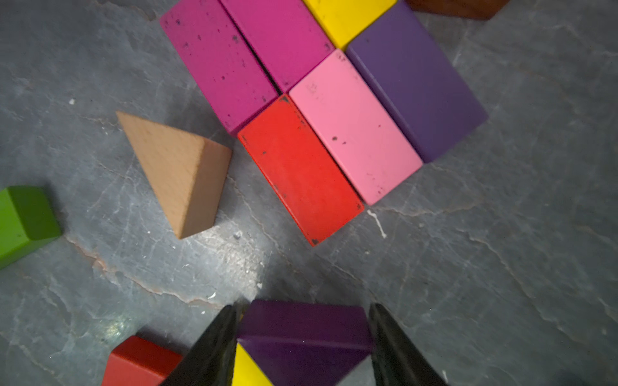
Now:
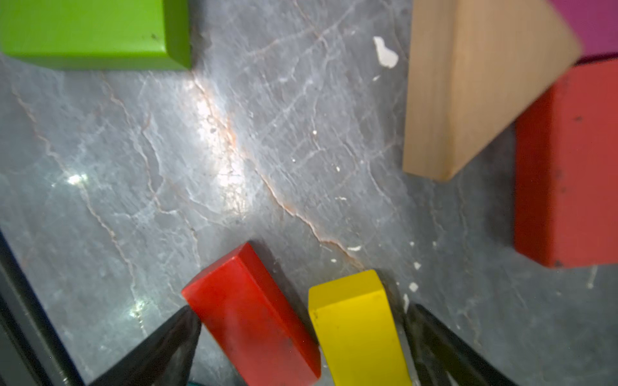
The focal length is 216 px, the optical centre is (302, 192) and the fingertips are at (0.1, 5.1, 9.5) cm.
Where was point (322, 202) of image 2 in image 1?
[175, 275]
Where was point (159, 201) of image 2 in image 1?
[74, 330]
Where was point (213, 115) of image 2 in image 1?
[86, 255]
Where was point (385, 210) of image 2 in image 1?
[217, 258]
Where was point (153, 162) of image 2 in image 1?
[61, 305]
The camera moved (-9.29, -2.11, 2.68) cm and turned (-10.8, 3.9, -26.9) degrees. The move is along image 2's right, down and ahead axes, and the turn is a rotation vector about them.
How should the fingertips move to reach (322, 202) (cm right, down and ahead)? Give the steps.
Match in image 1: (175, 275)
Lens distortion: small
Corrected for the turn = (175, 275) rotated by (10.8, -3.9, 26.9) degrees = (143, 165)
Shift in x = 143 − 322 = -179 px
Pixels from centre = 143 − 302 = -159 px
Depth = (focal length × move right − pixels from centre × move ahead) ÷ shift = (216 × (-9.29) − (-159) × 2.68) ÷ (-179) = (-2006.64 − (-426.12)) ÷ (-179) = -1580.52 ÷ (-179) = 8.8 cm
Right of the camera = (x − centre x) × depth ÷ focal length = (322 − 302) × 8.8 ÷ 216 = 0.8 cm
Down from the camera = (y − centre y) × depth ÷ focal length = (202 − 192) × 8.8 ÷ 216 = 0.4 cm
From the fingertips = (right, down, depth) − fingertips = (0.8, 0.4, 8.8) − (0.1, 5.1, 9.5) = (0.7, -4.7, -0.7) cm
Between the fingers? no
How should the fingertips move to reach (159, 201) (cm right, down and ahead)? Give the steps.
Match in image 1: (74, 330)
Lens distortion: small
Corrected for the turn = (74, 330) rotated by (10.8, -3.9, 26.9) degrees = (23, 169)
Shift in x = 23 − 159 = -136 px
Pixels from centre = 23 − 302 = -279 px
Depth = (focal length × move right − pixels from centre × move ahead) ÷ shift = (216 × (-9.29) − (-279) × 2.68) ÷ (-136) = (-2006.64 − (-747.72)) ÷ (-136) = -1258.92 ÷ (-136) = 9.3 cm
Right of the camera = (x − centre x) × depth ÷ focal length = (159 − 302) × 9.3 ÷ 216 = -6.2 cm
Down from the camera = (y − centre y) × depth ÷ focal length = (201 − 192) × 9.3 ÷ 216 = 0.4 cm
From the fingertips = (right, down, depth) − fingertips = (-6.2, 0.4, 9.3) − (0.1, 5.1, 9.5) = (-6.3, -4.7, -0.2) cm
Between the fingers? no
